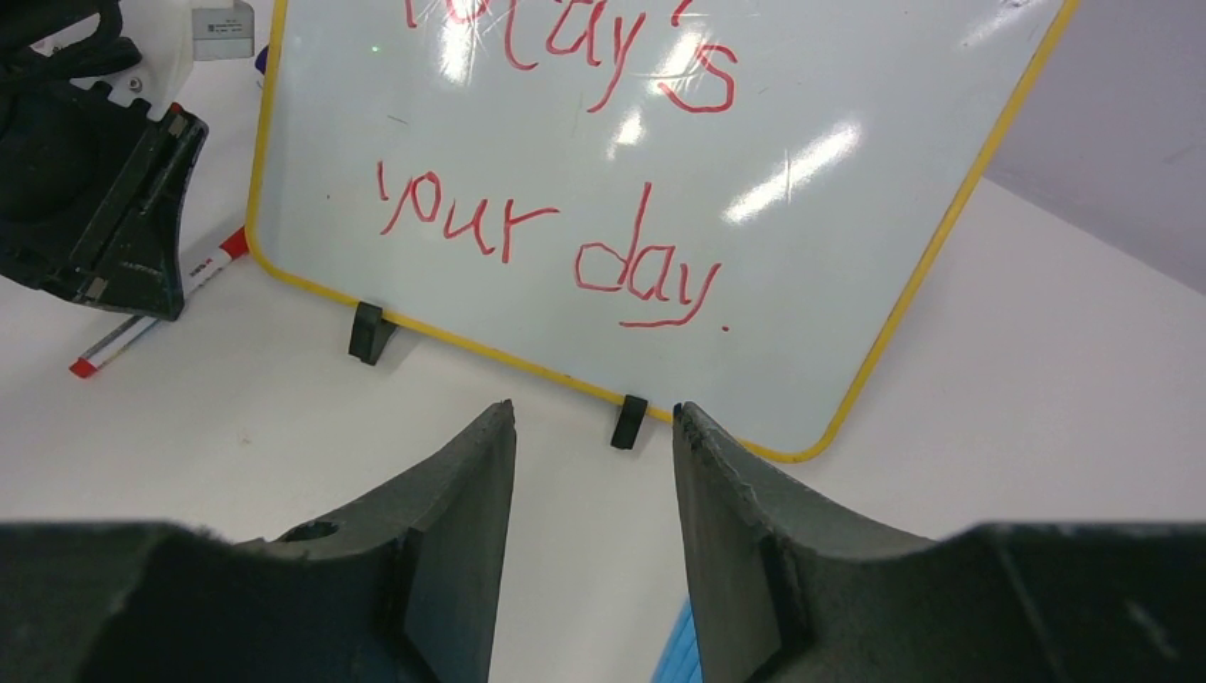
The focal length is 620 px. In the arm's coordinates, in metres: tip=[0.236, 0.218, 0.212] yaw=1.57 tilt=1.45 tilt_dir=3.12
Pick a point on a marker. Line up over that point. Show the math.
Marker: pixel (107, 349)
Where the gripper would land: (522, 580)
Gap right in the image ≈ -0.233 m
Gap up in the image ≈ 0.107 m
Image right, in the arm's axes = (cos(yaw), sin(yaw)) = (cos(1.57), sin(1.57)) = (0.001, 1.000)
Image up, in the arm's axes = (-sin(yaw), cos(yaw)) = (-1.000, 0.001)
Move = gap right * image right + gap up * image up = -0.233 * (0.001, 1.000) + 0.107 * (-1.000, 0.001) = (-0.107, -0.233) m
Goal = tip + move = (0.236, 0.218) + (-0.107, -0.233) = (0.129, -0.015) m
Distance to move = sqrt((-0.107)^2 + (-0.233)^2) = 0.256 m
Lined up before the move (within 0.02 m)? 0.256 >= 0.02, so no
